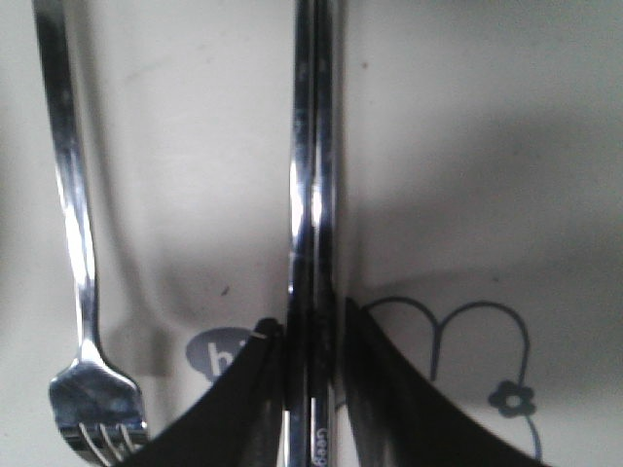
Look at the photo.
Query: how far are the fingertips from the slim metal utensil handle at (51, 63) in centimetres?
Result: about 9.2cm
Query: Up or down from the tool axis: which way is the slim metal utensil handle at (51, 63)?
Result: up
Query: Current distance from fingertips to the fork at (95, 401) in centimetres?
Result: about 5.7cm
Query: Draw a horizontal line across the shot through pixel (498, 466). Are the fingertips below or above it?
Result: above
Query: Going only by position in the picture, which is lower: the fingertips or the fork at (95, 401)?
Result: the fork at (95, 401)
